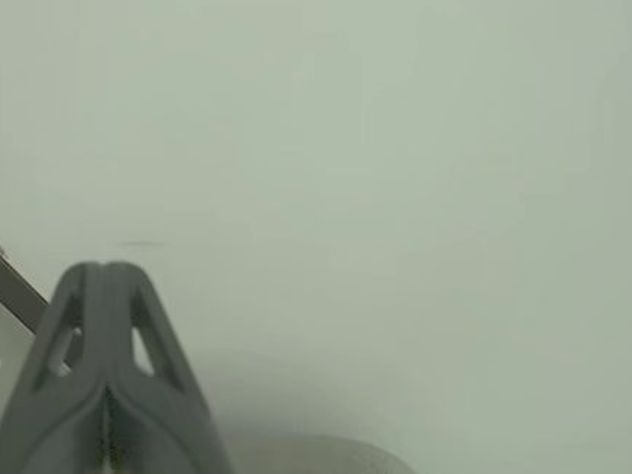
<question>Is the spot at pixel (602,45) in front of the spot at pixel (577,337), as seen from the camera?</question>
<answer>Yep.</answer>
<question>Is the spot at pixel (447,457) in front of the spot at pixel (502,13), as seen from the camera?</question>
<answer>Nope.</answer>
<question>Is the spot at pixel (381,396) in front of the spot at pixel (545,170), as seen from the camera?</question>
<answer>Nope.</answer>
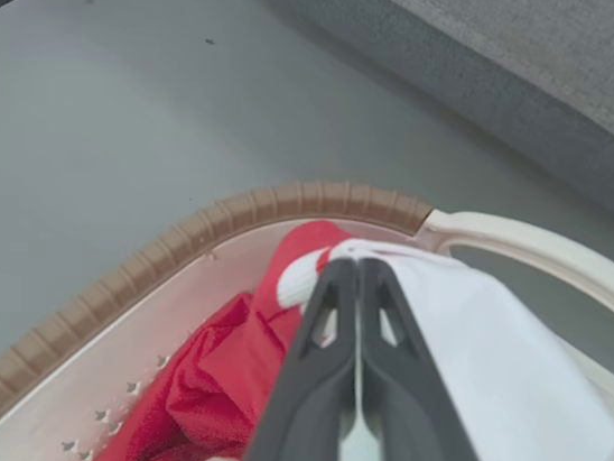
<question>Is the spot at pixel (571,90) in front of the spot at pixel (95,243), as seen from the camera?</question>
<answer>Yep.</answer>
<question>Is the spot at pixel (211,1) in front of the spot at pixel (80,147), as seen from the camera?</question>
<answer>Nope.</answer>
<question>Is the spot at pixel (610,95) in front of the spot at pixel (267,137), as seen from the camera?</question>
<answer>Yep.</answer>
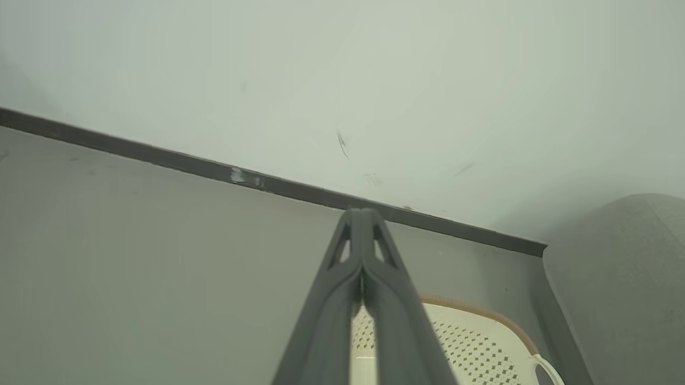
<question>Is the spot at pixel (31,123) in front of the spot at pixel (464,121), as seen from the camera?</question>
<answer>Nope.</answer>
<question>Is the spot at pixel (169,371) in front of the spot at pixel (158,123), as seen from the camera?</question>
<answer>Yep.</answer>
